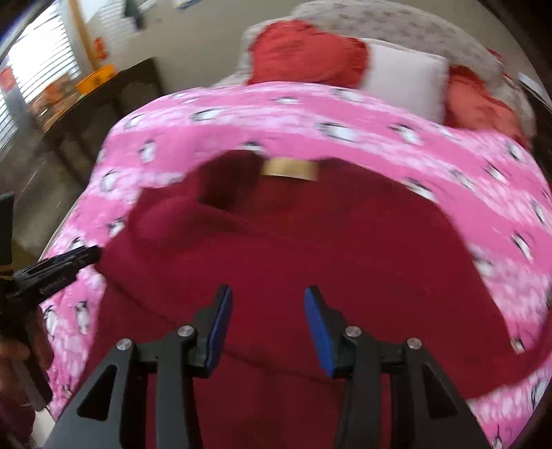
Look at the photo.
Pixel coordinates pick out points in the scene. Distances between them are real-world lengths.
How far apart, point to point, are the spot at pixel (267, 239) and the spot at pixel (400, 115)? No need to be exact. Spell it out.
Three hundred ten millimetres.
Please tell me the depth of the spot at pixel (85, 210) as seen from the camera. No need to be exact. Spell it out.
Two hundred ninety-three millimetres.
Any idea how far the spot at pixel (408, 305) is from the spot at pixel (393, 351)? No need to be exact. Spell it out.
Ninety-three millimetres.
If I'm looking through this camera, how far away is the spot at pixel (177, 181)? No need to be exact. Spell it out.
Two hundred sixty-five millimetres.
